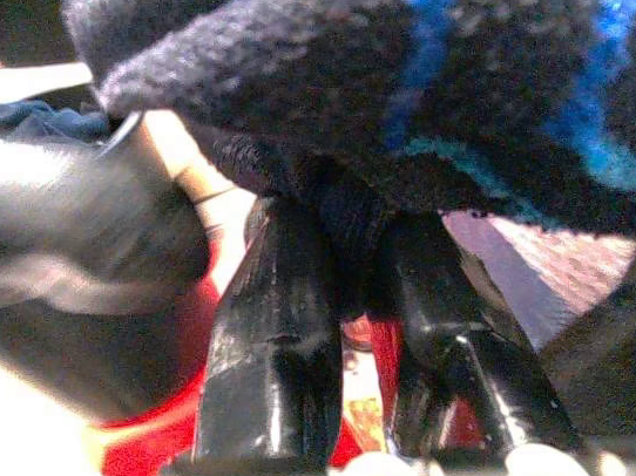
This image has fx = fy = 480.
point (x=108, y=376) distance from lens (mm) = 429
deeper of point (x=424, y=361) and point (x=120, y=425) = point (x=120, y=425)
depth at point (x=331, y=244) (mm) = 74
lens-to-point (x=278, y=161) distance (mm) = 73
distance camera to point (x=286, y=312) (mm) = 61
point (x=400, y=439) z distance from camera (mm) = 71
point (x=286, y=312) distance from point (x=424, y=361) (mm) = 19
